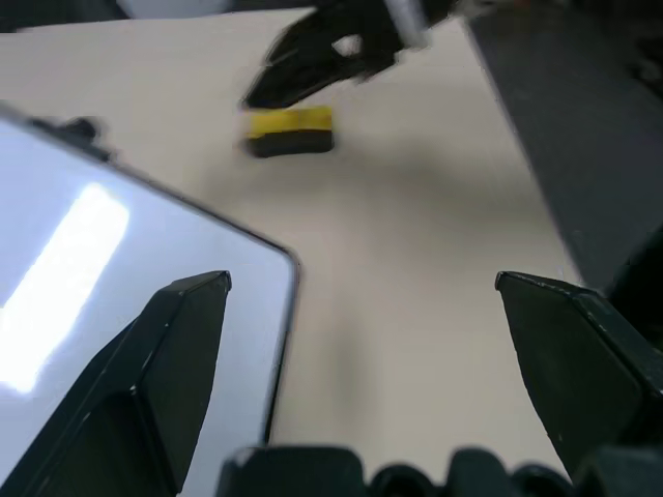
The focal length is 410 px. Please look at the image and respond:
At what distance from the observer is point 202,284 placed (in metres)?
0.087

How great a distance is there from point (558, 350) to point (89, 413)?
8.0 cm

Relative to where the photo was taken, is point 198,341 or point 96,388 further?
point 198,341

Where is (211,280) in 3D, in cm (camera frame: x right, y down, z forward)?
(-2.7, 0.7, 9.4)

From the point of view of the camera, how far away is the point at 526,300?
9.0 cm

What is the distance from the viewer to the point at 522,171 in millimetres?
319

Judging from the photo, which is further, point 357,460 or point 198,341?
point 198,341

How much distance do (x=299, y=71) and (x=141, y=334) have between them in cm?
22.2

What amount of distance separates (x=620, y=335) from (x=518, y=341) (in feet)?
0.098

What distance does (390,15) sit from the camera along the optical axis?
22.4cm

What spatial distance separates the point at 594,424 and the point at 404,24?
8.72 inches

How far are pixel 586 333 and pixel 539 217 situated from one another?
0.244 metres

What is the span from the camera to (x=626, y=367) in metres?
0.062

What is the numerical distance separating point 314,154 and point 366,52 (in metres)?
0.125

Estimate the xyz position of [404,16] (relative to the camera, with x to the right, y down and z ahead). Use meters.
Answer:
(0.040, -0.129, 0.223)

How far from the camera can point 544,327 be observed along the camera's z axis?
83mm

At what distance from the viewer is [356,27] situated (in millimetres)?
230

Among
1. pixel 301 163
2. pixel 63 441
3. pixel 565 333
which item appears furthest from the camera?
pixel 301 163

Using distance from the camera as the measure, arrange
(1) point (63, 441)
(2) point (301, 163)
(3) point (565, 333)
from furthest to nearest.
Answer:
(2) point (301, 163) > (3) point (565, 333) > (1) point (63, 441)

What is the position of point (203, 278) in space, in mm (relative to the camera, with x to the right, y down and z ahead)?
(-30, 6, 96)

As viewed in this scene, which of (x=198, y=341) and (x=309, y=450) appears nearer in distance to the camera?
(x=309, y=450)

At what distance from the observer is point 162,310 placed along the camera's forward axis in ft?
0.236

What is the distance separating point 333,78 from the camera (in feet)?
0.827
